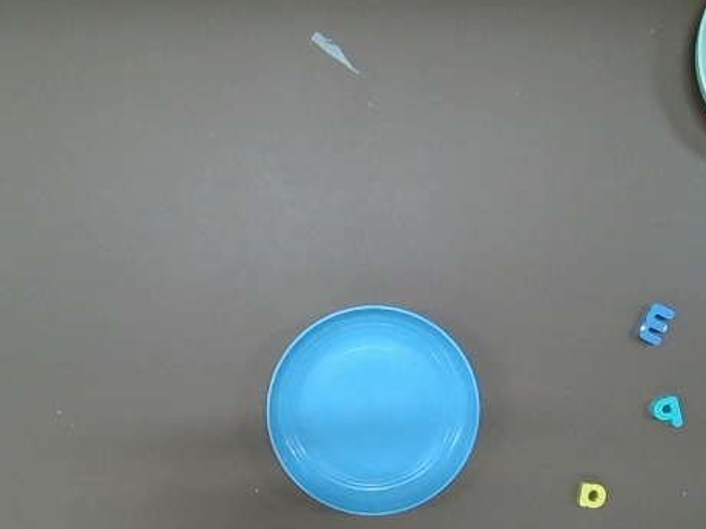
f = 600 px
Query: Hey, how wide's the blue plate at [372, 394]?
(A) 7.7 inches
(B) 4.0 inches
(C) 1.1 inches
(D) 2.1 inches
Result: A
